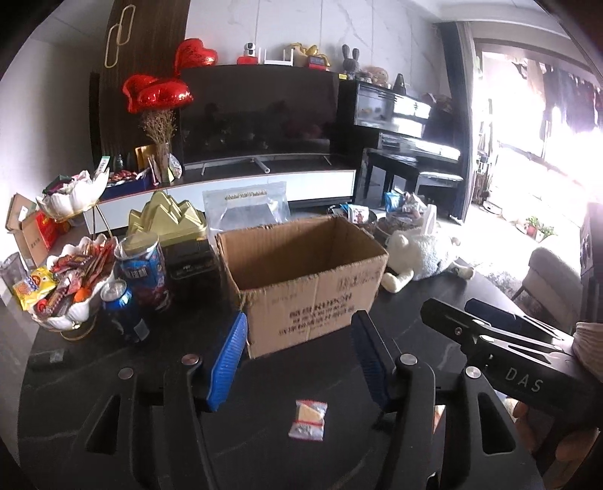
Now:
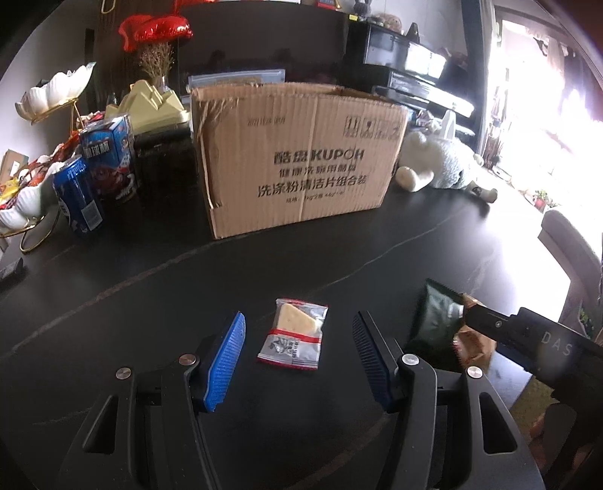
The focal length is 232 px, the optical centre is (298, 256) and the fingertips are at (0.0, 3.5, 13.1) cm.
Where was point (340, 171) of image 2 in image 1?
[334, 310]
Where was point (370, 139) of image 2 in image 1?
[356, 286]
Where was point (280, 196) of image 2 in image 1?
[293, 332]
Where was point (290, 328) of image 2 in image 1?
[305, 419]
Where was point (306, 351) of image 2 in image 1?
[316, 431]
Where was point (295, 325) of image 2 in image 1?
[308, 417]
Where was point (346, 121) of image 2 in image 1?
[338, 282]
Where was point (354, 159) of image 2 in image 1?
[344, 300]
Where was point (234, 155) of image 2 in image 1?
[263, 318]
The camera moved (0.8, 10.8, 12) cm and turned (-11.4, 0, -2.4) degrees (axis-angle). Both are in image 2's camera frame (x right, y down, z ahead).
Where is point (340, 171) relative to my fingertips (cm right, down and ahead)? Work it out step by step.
Same point in image 1: (334, 310)
Lens distortion: too large to triangulate
Depth by eye ≈ 24.1 cm
Right of the camera ≈ 4.6 cm
Down from the camera ≈ -9.4 cm
Offset = (right, down, depth) - fingertips = (4.6, -9.4, 24.1) - (0.0, 3.5, 13.1) = (4.6, -12.9, 11.0) cm
Would closing now pinch that exact spot? no
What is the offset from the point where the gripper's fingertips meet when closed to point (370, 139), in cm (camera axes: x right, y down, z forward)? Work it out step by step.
Same point in image 1: (356, 286)
Lens distortion: too large to triangulate
Depth by eye ≈ 22.2 cm
Right of the camera ≈ 7.9 cm
Down from the camera ≈ -12.8 cm
Offset = (right, down, depth) - fingertips = (7.9, -12.8, 22.2) - (0.0, 3.5, 13.1) = (7.9, -16.3, 9.1) cm
Would closing now pinch that exact spot? no
